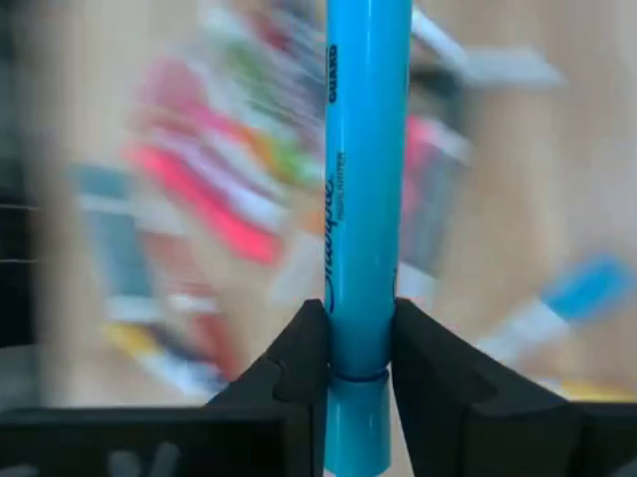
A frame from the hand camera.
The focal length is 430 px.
Input: Taking the marker seen at (364, 186) as the reference, how far behind it is pixel (137, 74) in depth? Report lengths in m. Answer in JSON.
Output: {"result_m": 0.247}
Input: Next: pixel (345, 198) or pixel (612, 187), which is closer to the camera? Answer in JSON.
Output: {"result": "pixel (345, 198)"}
Input: hey which is further back, pixel (167, 27) or pixel (612, 455)
Answer in JSON.
Output: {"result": "pixel (167, 27)"}
